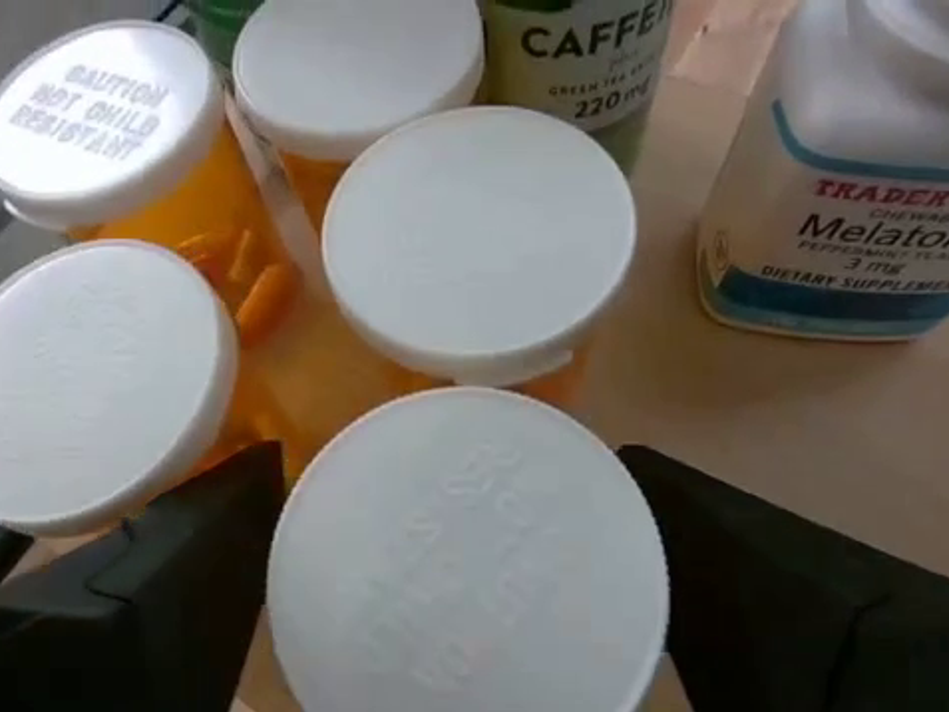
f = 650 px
Does reaching the white melatonin bottle at (x=878, y=170) mean moving the hand left or right?
right
How far should the fingers shift up or down, in the wrist frame, to be in line with the white melatonin bottle at (x=878, y=170)? [centimetres] Count up as positive.
+5.0
Give the along-axis distance from the fingertip plane to the white melatonin bottle at (x=878, y=170). [centimetres]
0.7
